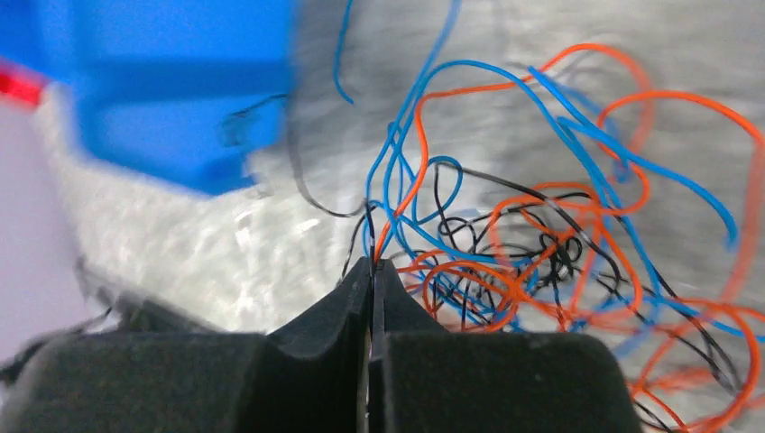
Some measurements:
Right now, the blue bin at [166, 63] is 12.4 centimeters from the gripper tips.
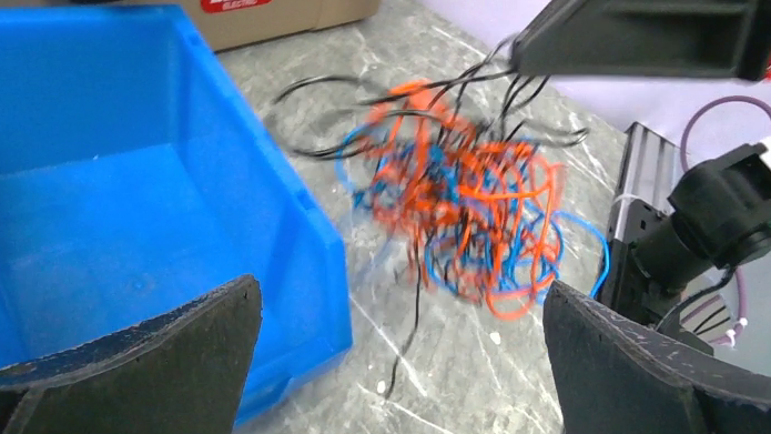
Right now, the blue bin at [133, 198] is 27.3 centimeters from the gripper tips.
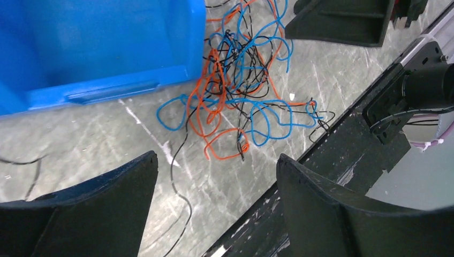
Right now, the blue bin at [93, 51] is 18.4 centimeters from the gripper tips.
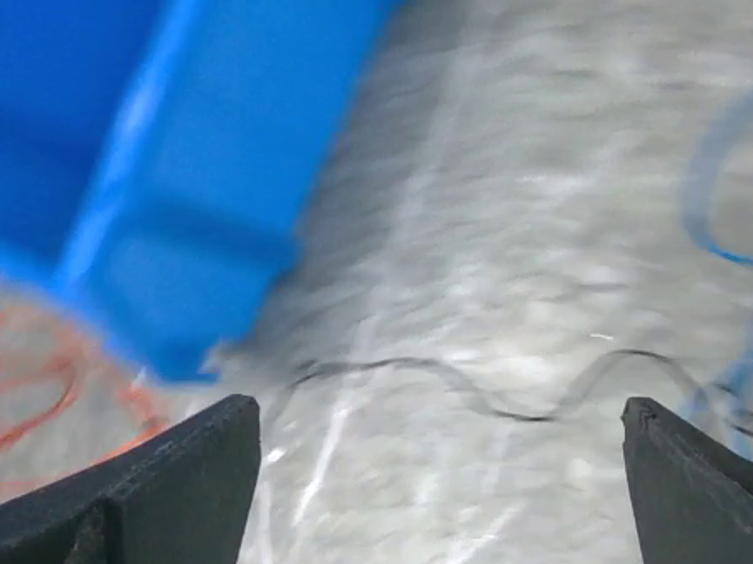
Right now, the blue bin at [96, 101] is 31.7 centimeters from the gripper tips.
